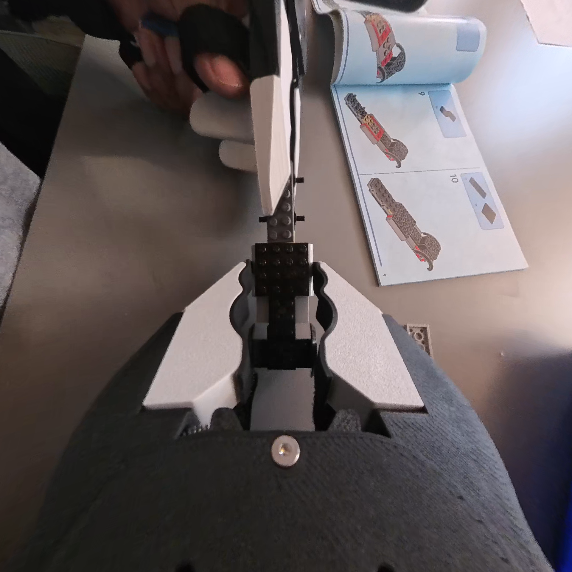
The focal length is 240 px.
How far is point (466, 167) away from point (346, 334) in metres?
0.23

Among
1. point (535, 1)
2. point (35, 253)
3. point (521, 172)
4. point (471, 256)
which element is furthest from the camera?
point (535, 1)

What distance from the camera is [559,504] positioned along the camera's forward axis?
14.8 cm

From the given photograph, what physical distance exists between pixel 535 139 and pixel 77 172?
406mm

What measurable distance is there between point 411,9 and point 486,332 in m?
0.22

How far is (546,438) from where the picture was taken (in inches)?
6.25

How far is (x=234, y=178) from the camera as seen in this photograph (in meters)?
0.19

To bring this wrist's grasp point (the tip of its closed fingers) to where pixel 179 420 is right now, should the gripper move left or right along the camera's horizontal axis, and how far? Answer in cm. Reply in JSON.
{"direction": "left", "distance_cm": 2.5}

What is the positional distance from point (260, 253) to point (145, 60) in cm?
15.3

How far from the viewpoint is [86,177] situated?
0.591 feet

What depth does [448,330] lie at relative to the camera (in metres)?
0.17

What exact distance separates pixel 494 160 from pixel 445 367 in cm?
19.9

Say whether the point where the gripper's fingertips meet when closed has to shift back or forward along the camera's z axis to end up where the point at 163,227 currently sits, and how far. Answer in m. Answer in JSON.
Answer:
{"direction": "forward", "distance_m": 0.022}

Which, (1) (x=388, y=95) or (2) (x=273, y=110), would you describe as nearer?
(2) (x=273, y=110)

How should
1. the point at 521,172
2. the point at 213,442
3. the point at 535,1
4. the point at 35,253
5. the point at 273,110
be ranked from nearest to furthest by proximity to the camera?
1. the point at 213,442
2. the point at 273,110
3. the point at 35,253
4. the point at 521,172
5. the point at 535,1

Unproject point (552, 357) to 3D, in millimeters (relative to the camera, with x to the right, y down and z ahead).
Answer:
(194, 52, 175)

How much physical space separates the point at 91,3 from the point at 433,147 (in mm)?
274

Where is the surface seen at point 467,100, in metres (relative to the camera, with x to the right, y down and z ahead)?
(0.181, -0.185, 0.239)

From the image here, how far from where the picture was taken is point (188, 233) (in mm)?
176

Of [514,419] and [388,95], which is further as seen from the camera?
[388,95]

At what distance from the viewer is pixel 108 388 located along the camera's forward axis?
6.5cm

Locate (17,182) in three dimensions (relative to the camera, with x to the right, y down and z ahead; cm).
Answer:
(-18.4, -7.1, 16.4)

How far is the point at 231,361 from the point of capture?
0.07m

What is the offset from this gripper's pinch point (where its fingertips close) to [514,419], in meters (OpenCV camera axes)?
(0.154, 0.104, 0.007)

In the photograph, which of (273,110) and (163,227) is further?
(163,227)

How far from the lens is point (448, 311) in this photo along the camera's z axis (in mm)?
177

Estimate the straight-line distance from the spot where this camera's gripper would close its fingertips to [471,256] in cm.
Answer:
15.4
